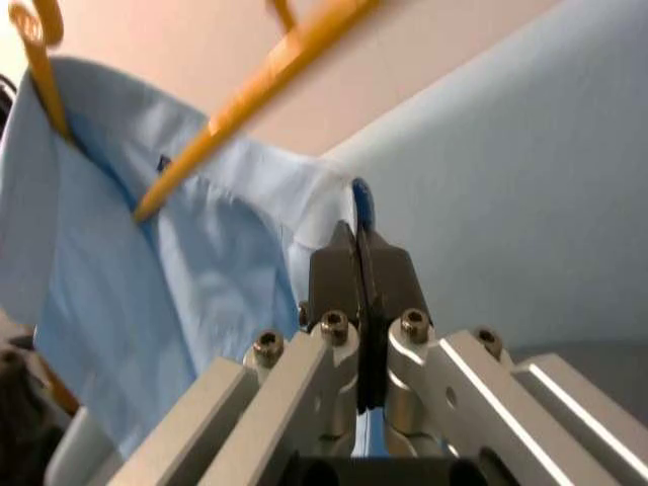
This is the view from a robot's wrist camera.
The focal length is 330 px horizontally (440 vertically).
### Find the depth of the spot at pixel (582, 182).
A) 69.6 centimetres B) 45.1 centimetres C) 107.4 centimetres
B)

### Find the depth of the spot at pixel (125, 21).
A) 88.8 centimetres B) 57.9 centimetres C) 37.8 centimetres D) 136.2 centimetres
A)

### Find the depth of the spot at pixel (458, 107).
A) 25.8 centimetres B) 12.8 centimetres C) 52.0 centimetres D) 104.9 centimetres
C)

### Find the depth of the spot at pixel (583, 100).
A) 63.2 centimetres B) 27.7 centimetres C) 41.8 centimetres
C)

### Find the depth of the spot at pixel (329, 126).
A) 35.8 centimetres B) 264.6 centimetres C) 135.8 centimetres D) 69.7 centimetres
D)

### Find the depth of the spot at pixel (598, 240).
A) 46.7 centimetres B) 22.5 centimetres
A)

